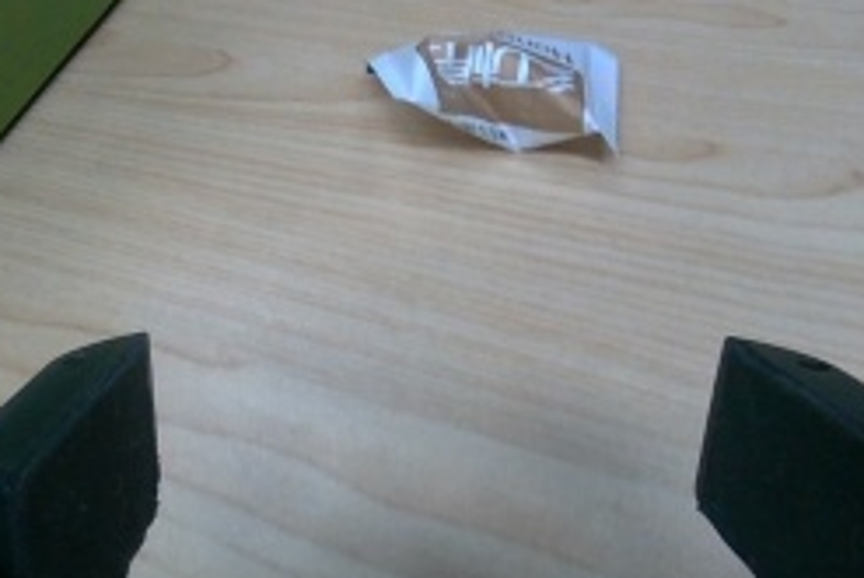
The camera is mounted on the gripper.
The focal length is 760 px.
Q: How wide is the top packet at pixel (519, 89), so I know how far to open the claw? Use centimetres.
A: Just about 2.5 centimetres.
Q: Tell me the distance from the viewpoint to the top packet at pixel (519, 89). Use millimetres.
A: About 179 millimetres.
